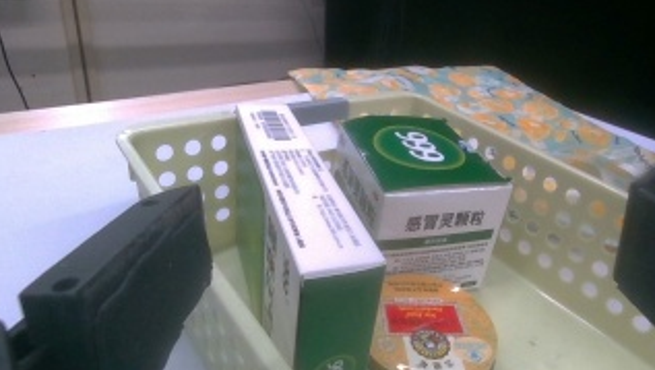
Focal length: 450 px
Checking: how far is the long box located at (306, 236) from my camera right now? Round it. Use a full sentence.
The z-distance from the camera to the long box located at (306, 236) is 0.15 meters.
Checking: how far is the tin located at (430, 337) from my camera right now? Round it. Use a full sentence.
The z-distance from the camera to the tin located at (430, 337) is 0.21 meters.
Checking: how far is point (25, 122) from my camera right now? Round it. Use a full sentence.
The z-distance from the camera to point (25, 122) is 0.44 meters.
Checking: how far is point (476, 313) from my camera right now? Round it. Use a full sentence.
The z-distance from the camera to point (476, 313) is 0.22 meters.
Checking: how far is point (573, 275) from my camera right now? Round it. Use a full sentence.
The z-distance from the camera to point (573, 275) is 0.25 meters.
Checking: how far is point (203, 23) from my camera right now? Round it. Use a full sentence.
The z-distance from the camera to point (203, 23) is 1.60 meters.
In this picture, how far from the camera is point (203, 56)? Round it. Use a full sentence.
The estimated depth of point (203, 56) from the camera is 1.66 meters.
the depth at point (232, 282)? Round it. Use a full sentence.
Looking through the camera, point (232, 282) is about 0.26 meters away.
